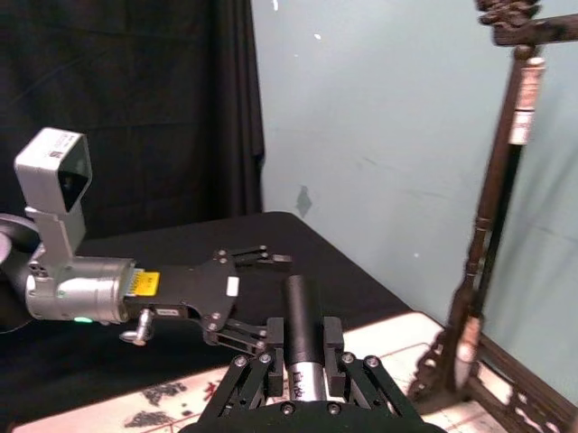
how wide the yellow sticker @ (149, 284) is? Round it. About 2 cm
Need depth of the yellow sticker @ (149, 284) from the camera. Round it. About 31 cm
